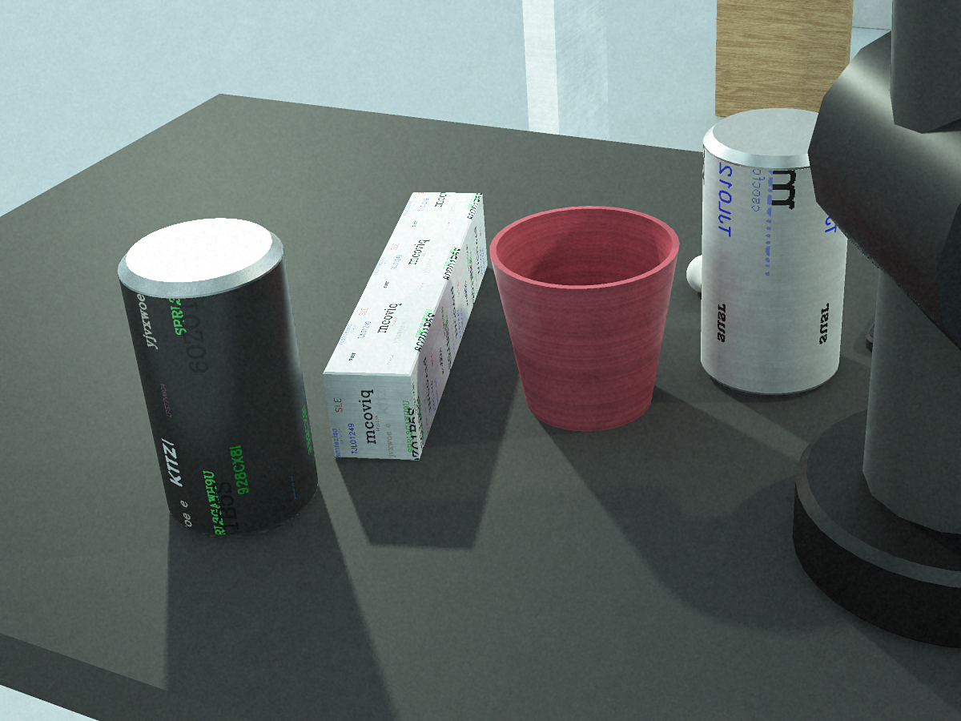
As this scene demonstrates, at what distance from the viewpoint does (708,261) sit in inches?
26.01

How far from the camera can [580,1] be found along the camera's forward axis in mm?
1809

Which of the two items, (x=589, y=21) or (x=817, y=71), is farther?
(x=817, y=71)

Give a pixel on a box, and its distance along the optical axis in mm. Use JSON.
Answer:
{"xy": [407, 329], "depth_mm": 662}

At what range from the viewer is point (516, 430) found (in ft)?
2.184

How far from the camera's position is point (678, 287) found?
778 millimetres

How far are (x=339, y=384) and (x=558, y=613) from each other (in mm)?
151

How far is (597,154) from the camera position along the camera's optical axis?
3.114 ft

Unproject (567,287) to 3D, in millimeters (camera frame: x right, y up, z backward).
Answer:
(37, 31, -612)

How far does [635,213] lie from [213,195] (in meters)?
0.360

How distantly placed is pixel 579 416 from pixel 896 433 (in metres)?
0.172

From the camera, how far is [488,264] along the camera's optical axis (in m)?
0.818

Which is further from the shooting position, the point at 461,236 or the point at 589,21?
the point at 589,21

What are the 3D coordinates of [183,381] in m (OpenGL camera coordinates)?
(-0.117, -0.008, -0.566)

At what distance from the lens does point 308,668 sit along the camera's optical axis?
1.753 ft

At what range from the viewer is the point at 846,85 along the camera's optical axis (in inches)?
20.04

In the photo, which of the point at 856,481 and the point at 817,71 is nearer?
the point at 856,481

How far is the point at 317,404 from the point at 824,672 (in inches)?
11.32

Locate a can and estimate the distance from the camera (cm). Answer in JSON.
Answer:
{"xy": [221, 375], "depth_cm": 56.4}
